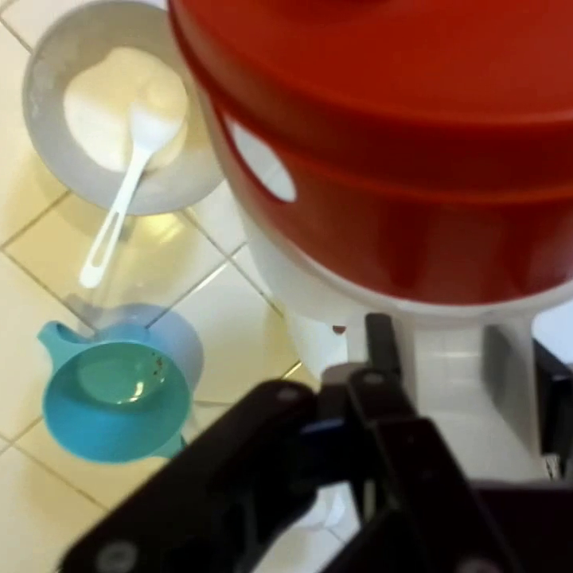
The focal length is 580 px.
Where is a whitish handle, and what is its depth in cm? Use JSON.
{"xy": [92, 271], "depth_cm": 35.5}
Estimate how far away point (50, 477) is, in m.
0.477
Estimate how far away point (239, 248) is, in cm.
45.7
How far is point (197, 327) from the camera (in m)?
0.469
